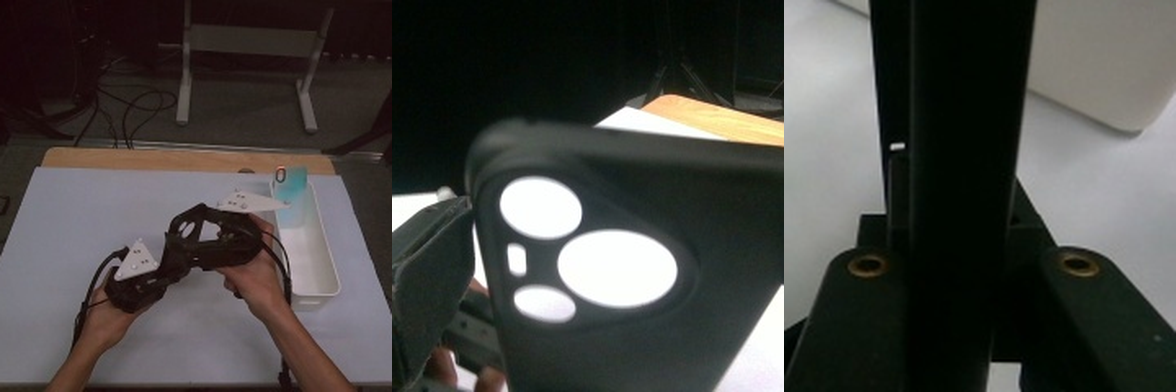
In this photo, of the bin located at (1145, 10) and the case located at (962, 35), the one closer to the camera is the case.
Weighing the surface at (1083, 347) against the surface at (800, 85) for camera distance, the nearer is the surface at (1083, 347).
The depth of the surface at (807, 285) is 21 cm.
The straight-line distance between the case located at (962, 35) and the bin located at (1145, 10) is 23 cm.
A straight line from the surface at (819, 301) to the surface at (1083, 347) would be 3 cm long.
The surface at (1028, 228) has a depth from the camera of 9 cm.
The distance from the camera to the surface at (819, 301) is 7 cm.
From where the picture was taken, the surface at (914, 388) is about 8 cm away.
